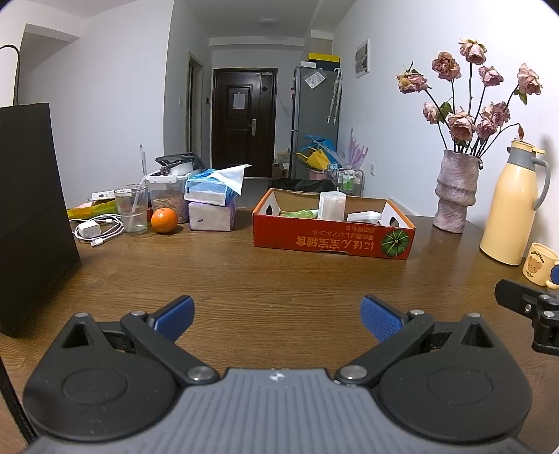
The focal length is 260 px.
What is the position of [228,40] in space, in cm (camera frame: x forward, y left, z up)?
(370.0, 89.2, 346.7)

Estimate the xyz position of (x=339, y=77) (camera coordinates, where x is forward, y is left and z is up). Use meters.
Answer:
(2.755, -0.750, 1.924)

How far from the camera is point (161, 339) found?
75 millimetres

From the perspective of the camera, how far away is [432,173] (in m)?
1.175

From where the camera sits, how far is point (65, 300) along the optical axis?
1.031ft

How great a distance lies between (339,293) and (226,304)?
0.175 meters

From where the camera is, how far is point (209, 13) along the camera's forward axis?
2.626 meters

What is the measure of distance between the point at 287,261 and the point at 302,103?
2.934m

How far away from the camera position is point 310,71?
8.984ft

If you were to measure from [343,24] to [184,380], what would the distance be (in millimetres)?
3696

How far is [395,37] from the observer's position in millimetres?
1343

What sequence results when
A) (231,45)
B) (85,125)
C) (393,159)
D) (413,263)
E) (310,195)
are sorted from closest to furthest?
(413,263)
(310,195)
(393,159)
(85,125)
(231,45)

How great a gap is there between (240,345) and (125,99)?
307.5 cm

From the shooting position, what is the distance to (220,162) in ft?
15.878

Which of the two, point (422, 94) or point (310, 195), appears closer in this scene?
point (310, 195)

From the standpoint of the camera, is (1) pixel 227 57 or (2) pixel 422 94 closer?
(2) pixel 422 94

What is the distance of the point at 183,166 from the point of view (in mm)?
618

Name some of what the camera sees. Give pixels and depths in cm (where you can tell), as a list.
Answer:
- white cylindrical container [332,206]: 64.1 cm
- wooden table [245,276]: 43.4 cm
- green packet [302,214]
- glass [131,210]
- tall black paper bag [31,213]
- orange cardboard box [332,239]: 51.0 cm
